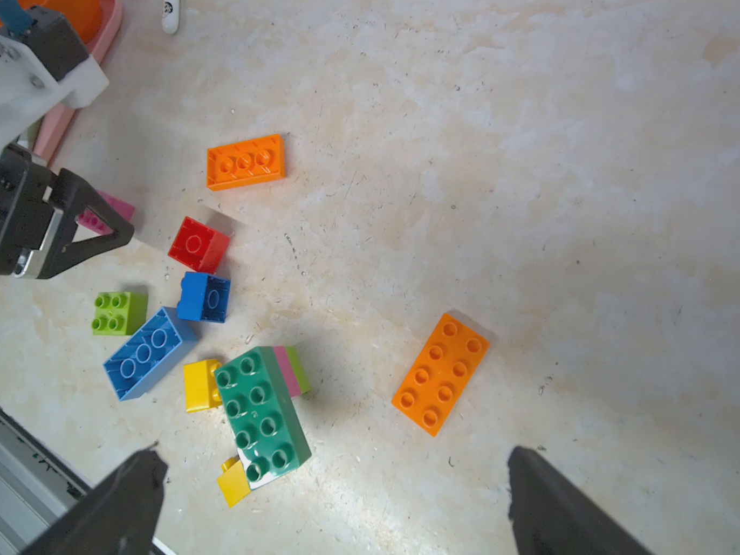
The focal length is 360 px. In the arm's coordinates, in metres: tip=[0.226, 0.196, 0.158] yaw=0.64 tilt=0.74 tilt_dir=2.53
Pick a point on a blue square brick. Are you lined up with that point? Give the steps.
Blue square brick: pixel (205, 296)
Spot straight below the gripper: (397, 392)
Gap right in the picture ≈ -0.133 m
Gap up in the picture ≈ 0.056 m
Picture right, in the arm's axes = (cos(yaw), sin(yaw)) = (cos(0.64), sin(0.64)) = (0.802, 0.597)
Picture up, in the arm's axes = (-sin(yaw), cos(yaw)) = (-0.597, 0.802)
Move = gap right · picture right + gap up · picture up = -0.133 · (0.802, 0.597) + 0.056 · (-0.597, 0.802) = (-0.140, -0.034) m
New position = tip + move = (0.226, 0.196) + (-0.140, -0.034) = (0.086, 0.162) m
Length of the move = √((-0.140)² + (-0.034)²) = 0.144 m
Lined up (within 0.02 m)? 0.144 ≥ 0.02, so no
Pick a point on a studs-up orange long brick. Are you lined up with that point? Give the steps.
Studs-up orange long brick: pixel (440, 374)
Spot straight below the gripper: (397, 392)
Gap right in the picture ≈ 0.026 m
Gap up in the picture ≈ 0.011 m
Picture right, in the arm's axes = (cos(yaw), sin(yaw)) = (cos(0.64), sin(0.64)) = (0.802, 0.597)
Picture up, in the arm's axes = (-sin(yaw), cos(yaw)) = (-0.597, 0.802)
Move = gap right · picture right + gap up · picture up = 0.026 · (0.802, 0.597) + 0.011 · (-0.597, 0.802) = (0.014, 0.024) m
New position = tip + move = (0.226, 0.196) + (0.014, 0.024) = (0.240, 0.220) m
Length of the move = √(0.014² + 0.024²) = 0.028 m
Lined up (within 0.02 m)? 0.028 ≥ 0.02, so no
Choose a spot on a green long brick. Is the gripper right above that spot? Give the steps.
Green long brick: pixel (261, 406)
Spot straight below the gripper: (397, 392)
Gap right in the picture ≈ -0.069 m
Gap up in the picture ≈ -0.005 m
Picture right, in the arm's axes = (cos(yaw), sin(yaw)) = (cos(0.64), sin(0.64)) = (0.802, 0.597)
Picture up, in the arm's axes = (-sin(yaw), cos(yaw)) = (-0.597, 0.802)
Move = gap right · picture right + gap up · picture up = -0.069 · (0.802, 0.597) + (-0.005) · (-0.597, 0.802) = (-0.052, -0.045) m
New position = tip + move = (0.226, 0.196) + (-0.052, -0.045) = (0.174, 0.151) m
Length of the move = √((-0.052)² + (-0.045)²) = 0.069 m
Lined up (within 0.02 m)? 0.069 ≥ 0.02, so no
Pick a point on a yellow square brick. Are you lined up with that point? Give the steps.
Yellow square brick: pixel (201, 384)
Spot straight below the gripper: (397, 392)
Gap right in the picture ≈ -0.136 m
Gap up in the picture ≈ -0.001 m
Picture right, in the arm's axes = (cos(yaw), sin(yaw)) = (cos(0.64), sin(0.64)) = (0.802, 0.597)
Picture up, in the arm's axes = (-sin(yaw), cos(yaw)) = (-0.597, 0.802)
Move = gap right · picture right + gap up · picture up = -0.136 · (0.802, 0.597) + (-0.001) · (-0.597, 0.802) = (-0.108, -0.082) m
New position = tip + move = (0.226, 0.196) + (-0.108, -0.082) = (0.118, 0.114) m
Length of the move = √((-0.108)² + (-0.082)²) = 0.136 m
Lined up (within 0.02 m)? 0.136 ≥ 0.02, so no
